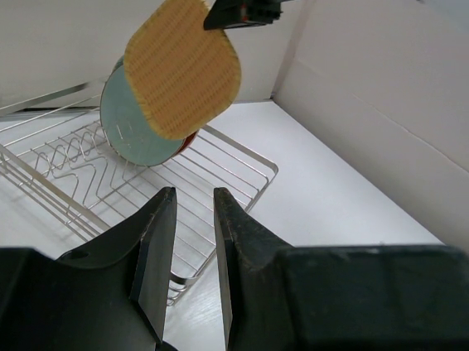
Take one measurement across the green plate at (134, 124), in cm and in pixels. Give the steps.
True size ~ 18.4 cm
Edge pixels: (103, 88), (162, 162)
Apparent size = sqrt((162 - 103)**2 + (162 - 88)**2) = 95 px
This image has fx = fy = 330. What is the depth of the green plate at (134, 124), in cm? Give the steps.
Depth = focal length * true size / apparent size = 330 * 18.4 / 95 = 63.9 cm
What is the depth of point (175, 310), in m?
0.444
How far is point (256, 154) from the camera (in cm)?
61.5
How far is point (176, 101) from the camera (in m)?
0.528
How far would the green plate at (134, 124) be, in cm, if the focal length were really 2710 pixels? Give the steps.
Depth = focal length * true size / apparent size = 2710 * 18.4 / 95 = 524.9 cm
